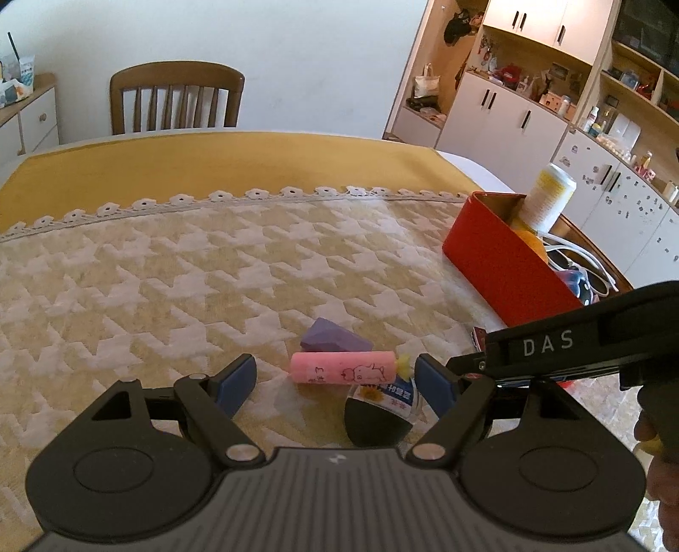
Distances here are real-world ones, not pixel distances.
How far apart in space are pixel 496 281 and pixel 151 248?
27.3 centimetres

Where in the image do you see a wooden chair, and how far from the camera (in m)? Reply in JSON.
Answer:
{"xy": [176, 99], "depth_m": 0.793}

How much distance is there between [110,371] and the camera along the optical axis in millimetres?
134

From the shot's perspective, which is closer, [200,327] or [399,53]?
[200,327]

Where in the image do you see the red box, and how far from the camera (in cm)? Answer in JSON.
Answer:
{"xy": [501, 265], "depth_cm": 23.6}

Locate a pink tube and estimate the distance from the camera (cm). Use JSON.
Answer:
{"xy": [343, 367], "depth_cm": 15.0}

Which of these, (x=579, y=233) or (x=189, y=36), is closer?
(x=579, y=233)

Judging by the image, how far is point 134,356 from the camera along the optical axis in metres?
0.145

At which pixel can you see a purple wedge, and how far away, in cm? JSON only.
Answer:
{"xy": [331, 337], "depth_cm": 17.4}

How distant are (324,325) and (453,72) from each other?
10.275 ft

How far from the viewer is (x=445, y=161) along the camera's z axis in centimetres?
50.5

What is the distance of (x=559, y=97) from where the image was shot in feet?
4.866

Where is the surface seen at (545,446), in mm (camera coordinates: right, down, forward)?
(46, 36, 52)

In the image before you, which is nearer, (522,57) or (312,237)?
(312,237)

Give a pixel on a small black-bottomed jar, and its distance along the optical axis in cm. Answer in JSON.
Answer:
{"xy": [382, 409], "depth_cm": 14.6}

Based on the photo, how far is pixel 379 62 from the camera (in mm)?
1007

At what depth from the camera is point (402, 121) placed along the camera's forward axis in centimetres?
275.4

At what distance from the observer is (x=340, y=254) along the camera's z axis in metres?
0.249

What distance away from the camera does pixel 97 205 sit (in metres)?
0.219

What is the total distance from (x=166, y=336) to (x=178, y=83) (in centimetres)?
91.3

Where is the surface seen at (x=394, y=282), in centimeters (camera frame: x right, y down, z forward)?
(4.4, -0.1, 24.1)

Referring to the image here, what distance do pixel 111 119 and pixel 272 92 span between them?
56.3cm
